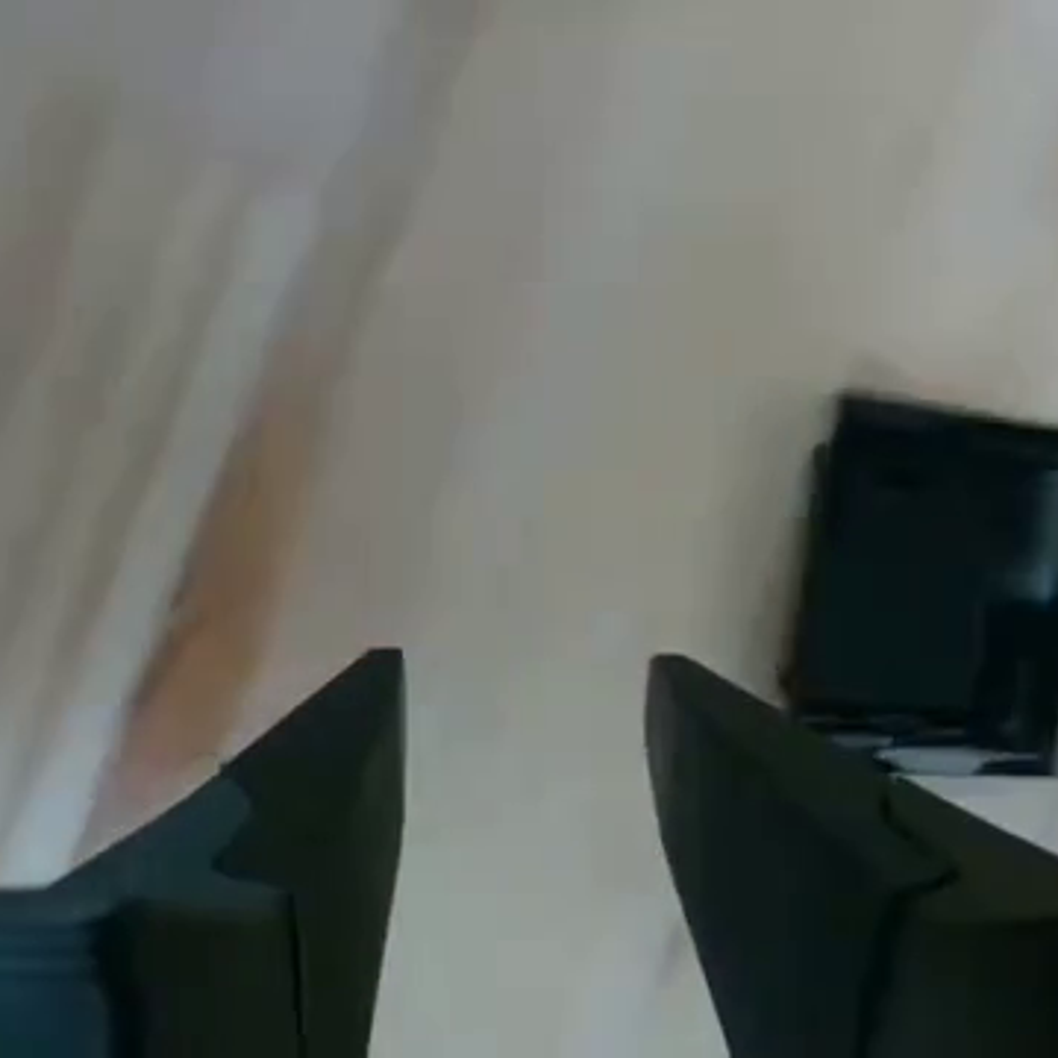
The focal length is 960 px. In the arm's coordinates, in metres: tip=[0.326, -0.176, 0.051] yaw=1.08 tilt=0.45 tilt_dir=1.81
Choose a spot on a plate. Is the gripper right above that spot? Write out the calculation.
Plate: at (953, 589)
Where the gripper would land: (428, 645)
Offset right in the picture ≈ 0.095 m
Offset up in the picture ≈ 0.007 m
Picture right, in the arm's axes = (cos(yaw), sin(yaw)) = (cos(1.08), sin(1.08)) = (0.471, 0.882)
Picture up, in the arm's axes = (-sin(yaw), cos(yaw)) = (-0.882, 0.471)
Move = offset right × picture right + offset up × picture up = 0.095 × (0.471, 0.882) + 0.007 × (-0.882, 0.471) = (0.039, 0.087) m
Goal = tip + move = (0.326, -0.176) + (0.039, 0.087) = (0.365, -0.089) m
Length of the move = √(0.039² + 0.087²) = 0.095 m
Lined up (within 0.02 m)? 0.095 ≥ 0.02, so no
